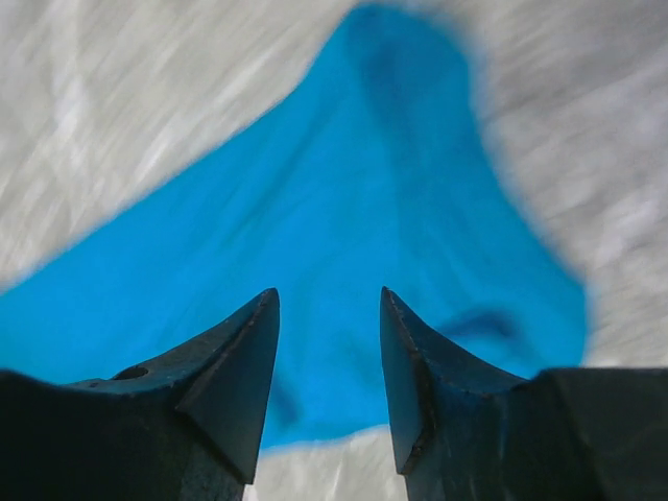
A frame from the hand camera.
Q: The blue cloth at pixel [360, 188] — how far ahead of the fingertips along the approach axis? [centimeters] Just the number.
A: 9.7
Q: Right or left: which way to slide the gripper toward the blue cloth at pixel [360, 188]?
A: right
